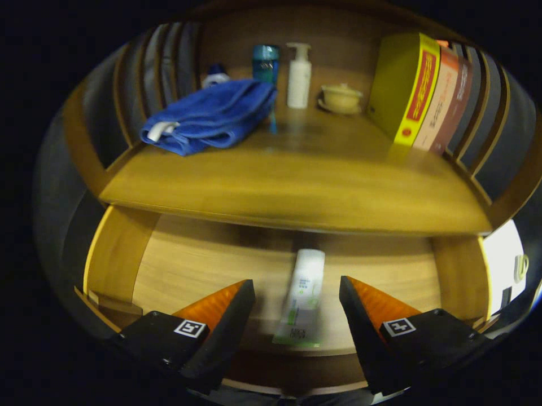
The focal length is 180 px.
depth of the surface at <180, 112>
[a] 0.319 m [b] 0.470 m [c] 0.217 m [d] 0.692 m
c
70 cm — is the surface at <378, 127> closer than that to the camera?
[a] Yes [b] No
a
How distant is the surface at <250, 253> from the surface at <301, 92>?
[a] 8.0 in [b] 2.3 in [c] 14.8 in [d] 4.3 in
c
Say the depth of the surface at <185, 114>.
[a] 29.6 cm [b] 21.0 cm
b
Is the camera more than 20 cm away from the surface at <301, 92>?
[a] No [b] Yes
b
